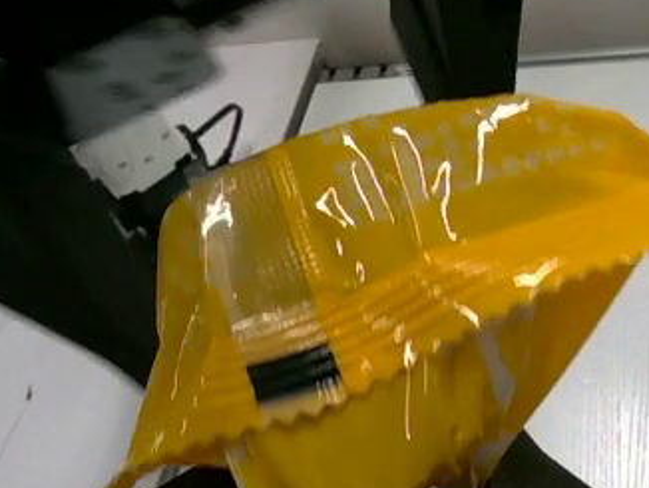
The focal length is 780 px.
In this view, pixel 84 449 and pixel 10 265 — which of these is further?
pixel 84 449

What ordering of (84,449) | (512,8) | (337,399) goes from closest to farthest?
(337,399), (512,8), (84,449)

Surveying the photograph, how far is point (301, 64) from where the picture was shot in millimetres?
869

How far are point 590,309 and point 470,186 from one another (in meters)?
0.021

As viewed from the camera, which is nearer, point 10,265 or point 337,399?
point 337,399

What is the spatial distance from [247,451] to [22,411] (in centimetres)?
64.8

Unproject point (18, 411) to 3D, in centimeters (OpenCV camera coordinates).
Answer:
(-25.3, 14.1, 67.8)

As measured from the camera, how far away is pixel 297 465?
8.6cm

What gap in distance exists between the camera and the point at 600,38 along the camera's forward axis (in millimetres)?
789

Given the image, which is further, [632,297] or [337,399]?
[632,297]

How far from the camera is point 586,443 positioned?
1.660 feet

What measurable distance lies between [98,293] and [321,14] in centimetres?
75.6

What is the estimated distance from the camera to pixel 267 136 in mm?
807

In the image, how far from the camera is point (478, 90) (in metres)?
0.142

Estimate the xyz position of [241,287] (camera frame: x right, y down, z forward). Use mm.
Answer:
(-10, 5, 98)

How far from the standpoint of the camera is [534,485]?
8.9cm

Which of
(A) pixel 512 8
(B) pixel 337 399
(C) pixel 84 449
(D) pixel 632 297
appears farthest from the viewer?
(C) pixel 84 449

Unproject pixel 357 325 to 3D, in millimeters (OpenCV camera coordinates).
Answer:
(4, 9, 90)

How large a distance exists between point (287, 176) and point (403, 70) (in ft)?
2.554

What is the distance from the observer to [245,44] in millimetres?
925

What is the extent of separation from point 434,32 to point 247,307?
0.068 meters

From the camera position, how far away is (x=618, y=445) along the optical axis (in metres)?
0.498

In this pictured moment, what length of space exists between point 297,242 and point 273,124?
0.730 metres
